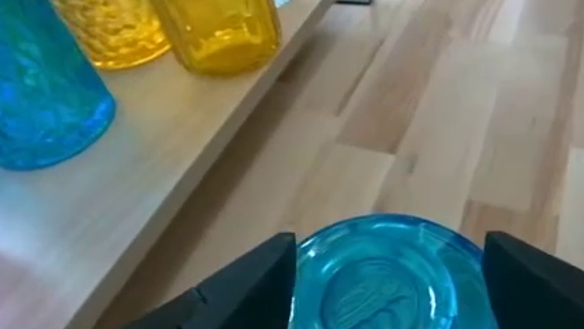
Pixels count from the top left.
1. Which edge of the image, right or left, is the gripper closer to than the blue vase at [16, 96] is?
Right
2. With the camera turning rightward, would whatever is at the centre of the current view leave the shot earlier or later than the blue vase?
Later
